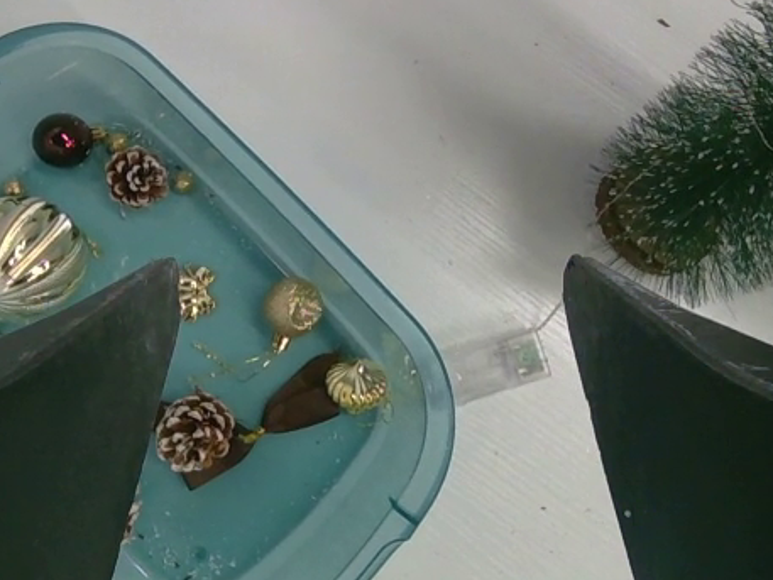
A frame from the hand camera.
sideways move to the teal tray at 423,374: right 1.1 in
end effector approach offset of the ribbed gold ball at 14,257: 5.1 in
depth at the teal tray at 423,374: 14.3 in
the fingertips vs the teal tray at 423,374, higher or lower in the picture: higher
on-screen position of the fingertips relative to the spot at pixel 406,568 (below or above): above
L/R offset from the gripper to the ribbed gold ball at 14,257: left 8.1 in
